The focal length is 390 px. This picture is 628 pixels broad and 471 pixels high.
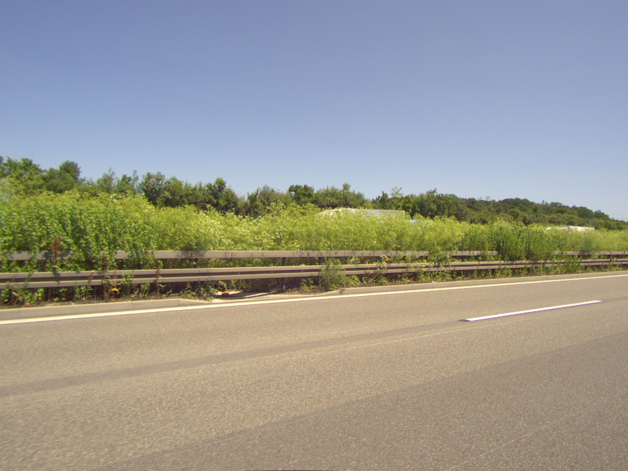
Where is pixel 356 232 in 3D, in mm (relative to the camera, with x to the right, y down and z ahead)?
(1386, -81, 12896)

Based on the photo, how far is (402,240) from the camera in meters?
13.8

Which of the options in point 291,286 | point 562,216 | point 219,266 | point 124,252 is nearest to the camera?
point 124,252

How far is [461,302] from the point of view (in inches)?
379

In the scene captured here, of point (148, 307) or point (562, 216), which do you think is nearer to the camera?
point (148, 307)

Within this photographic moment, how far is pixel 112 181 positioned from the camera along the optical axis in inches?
1273

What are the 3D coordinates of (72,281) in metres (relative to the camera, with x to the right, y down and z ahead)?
(-5.14, 0.94, 7.95)

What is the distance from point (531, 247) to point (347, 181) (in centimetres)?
2927

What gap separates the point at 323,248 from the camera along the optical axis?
39.3 feet

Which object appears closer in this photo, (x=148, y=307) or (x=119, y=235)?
(x=148, y=307)

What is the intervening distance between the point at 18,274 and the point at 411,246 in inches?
463

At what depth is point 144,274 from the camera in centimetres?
880

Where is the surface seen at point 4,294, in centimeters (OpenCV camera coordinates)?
(-623, 115, 745)

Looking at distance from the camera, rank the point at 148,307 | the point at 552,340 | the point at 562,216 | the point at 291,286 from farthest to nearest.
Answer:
the point at 562,216 > the point at 291,286 > the point at 148,307 > the point at 552,340

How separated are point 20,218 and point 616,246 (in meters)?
30.6

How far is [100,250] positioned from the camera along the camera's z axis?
8.29m

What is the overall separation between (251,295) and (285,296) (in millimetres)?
1104

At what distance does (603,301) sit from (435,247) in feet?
17.3

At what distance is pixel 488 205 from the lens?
214 ft

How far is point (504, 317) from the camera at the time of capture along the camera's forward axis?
26.5ft

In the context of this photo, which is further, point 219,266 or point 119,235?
point 219,266

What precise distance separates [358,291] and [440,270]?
16.1 feet

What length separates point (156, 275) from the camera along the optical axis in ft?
29.3
